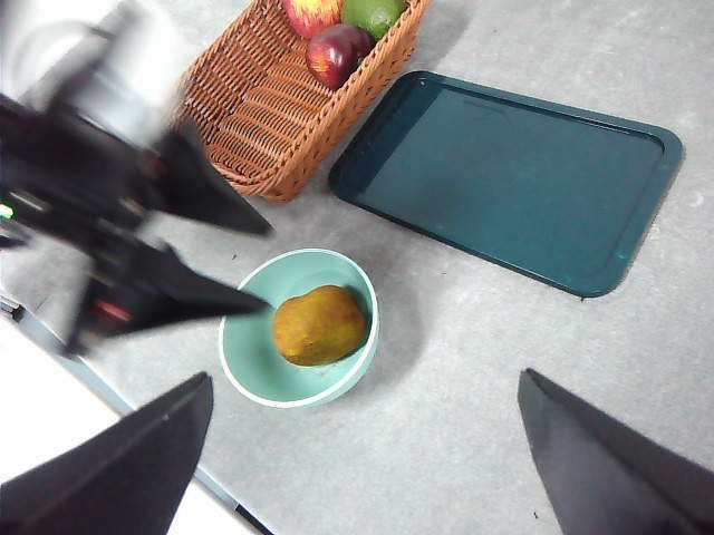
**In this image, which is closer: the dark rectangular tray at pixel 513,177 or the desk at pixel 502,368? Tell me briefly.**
Pretty sure it's the desk.

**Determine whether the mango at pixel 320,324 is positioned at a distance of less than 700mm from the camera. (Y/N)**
Y

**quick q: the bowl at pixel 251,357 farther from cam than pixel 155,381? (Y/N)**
N

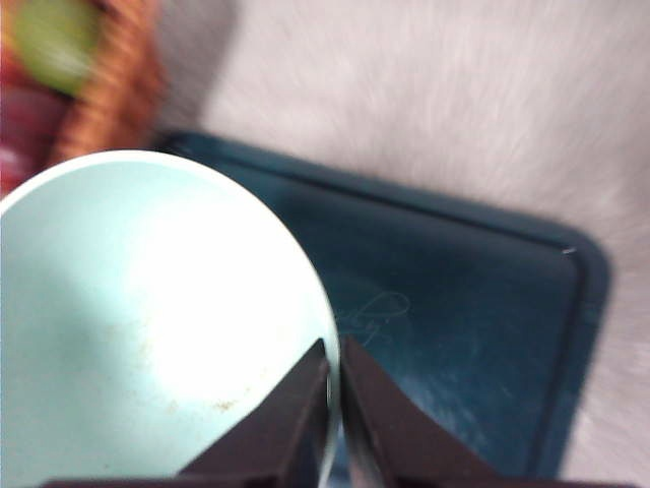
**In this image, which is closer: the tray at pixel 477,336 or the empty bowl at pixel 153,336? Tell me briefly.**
Pretty sure it's the empty bowl.

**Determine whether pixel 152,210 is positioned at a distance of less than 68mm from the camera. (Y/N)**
N

